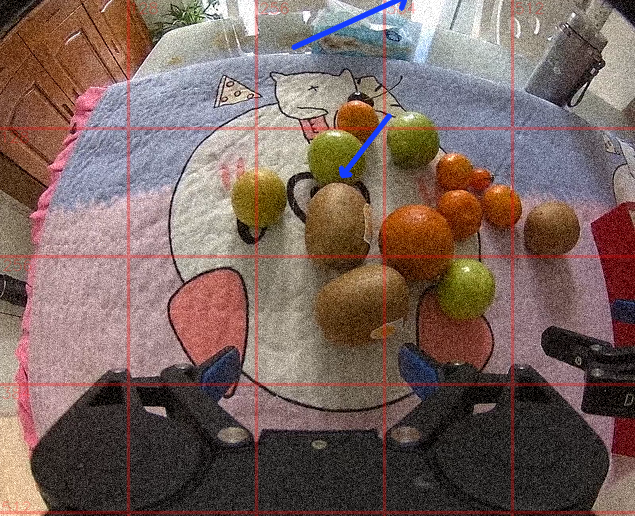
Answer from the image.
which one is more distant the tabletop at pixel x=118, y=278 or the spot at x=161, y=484 the tabletop at pixel x=118, y=278
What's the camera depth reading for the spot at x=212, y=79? around 280 mm
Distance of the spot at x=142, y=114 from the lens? around 268 mm
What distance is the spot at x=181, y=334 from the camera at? around 218 mm
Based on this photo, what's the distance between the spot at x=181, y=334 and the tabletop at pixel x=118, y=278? around 86 mm
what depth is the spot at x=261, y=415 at around 202 mm
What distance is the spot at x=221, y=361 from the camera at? around 116 mm
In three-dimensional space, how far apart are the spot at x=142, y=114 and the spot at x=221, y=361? around 325 mm
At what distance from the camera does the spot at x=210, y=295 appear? around 226 mm
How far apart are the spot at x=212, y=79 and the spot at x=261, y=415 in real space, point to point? around 361 mm
